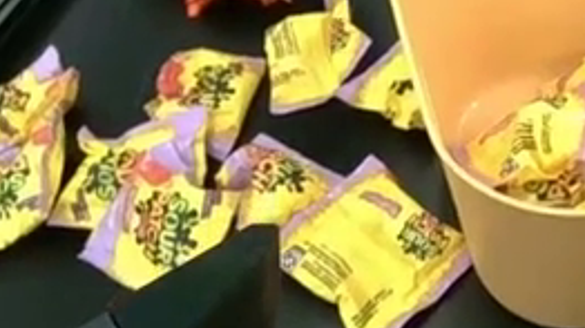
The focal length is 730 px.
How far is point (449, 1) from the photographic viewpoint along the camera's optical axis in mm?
352

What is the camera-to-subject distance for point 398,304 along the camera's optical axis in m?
0.326

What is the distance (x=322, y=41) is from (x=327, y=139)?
6.4cm

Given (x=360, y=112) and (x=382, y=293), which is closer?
(x=382, y=293)

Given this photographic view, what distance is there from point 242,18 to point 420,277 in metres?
0.247

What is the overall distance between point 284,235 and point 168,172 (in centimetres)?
8.0

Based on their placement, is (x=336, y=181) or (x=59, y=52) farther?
(x=59, y=52)

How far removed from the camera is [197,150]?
1.354 ft

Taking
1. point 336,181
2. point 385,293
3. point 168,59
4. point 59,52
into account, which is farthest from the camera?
point 59,52

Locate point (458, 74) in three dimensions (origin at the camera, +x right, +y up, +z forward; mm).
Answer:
(91, 48, 382)

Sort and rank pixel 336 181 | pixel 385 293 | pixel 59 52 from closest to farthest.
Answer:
pixel 385 293 → pixel 336 181 → pixel 59 52

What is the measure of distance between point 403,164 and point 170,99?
14.6 cm

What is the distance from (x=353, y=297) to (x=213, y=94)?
0.543 feet

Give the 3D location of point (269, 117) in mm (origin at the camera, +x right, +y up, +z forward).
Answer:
(-12, 28, 436)

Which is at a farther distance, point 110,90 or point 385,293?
point 110,90

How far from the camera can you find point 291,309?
35.0 centimetres

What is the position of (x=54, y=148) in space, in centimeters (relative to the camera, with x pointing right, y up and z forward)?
(-13.1, 0.9, 42.6)

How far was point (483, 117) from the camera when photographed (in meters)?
0.388

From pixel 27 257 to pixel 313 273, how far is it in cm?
16.7

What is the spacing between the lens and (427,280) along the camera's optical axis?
33.2 centimetres

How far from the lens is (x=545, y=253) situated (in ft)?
0.787

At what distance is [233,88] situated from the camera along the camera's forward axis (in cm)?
43.7

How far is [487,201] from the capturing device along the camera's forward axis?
225 mm
